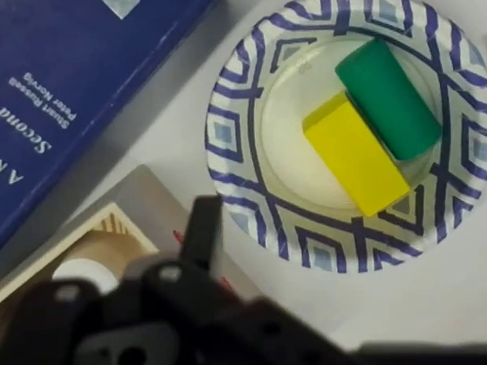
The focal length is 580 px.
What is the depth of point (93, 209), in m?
0.308
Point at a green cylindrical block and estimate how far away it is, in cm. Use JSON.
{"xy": [394, 110], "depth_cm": 30.2}
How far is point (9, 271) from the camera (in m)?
0.361
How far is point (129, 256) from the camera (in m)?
0.326
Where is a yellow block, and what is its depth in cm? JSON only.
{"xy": [338, 133], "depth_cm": 30.5}
